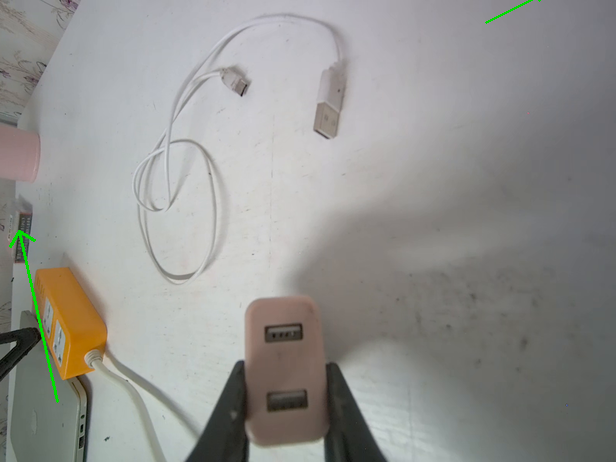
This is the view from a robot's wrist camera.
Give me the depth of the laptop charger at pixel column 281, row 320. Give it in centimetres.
8.8
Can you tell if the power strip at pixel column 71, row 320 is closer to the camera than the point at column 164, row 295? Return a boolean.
false
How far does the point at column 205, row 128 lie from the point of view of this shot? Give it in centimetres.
17.8
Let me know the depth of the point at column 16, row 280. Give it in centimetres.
45.1
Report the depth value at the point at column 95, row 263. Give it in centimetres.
25.9
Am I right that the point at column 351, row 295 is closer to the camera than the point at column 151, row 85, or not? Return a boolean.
true
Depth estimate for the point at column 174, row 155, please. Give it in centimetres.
19.4
